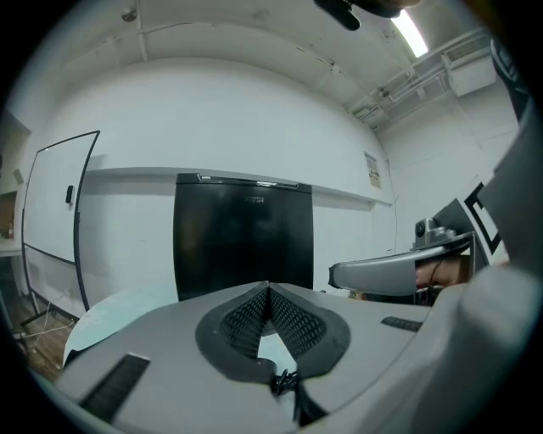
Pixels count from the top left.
[request] Tell which is farther away: the screen near <243, 237> or the spot at pixel <310, 154>.
[reply] spot at pixel <310, 154>
[request] Of the two, the spot at pixel <159, 261> and the spot at pixel <366, 171>, which one is farther back?
[reply] spot at pixel <366, 171>
[request] Depth of the spot at pixel <185, 256> from the viewer in mm? Digits only.
[reply] 260
[request] The spot at pixel <367, 115> vs the spot at pixel <313, 202>: is the first one farther from the camera? (Y/N)
[reply] Y.
[request] Quick one: depth of the spot at pixel <377, 158> in mm? Digits only.
[reply] 1798
[request] Distance, the spot at pixel <367, 115> to the screen near <243, 237> in mm? Digits only.
[reply] 2998
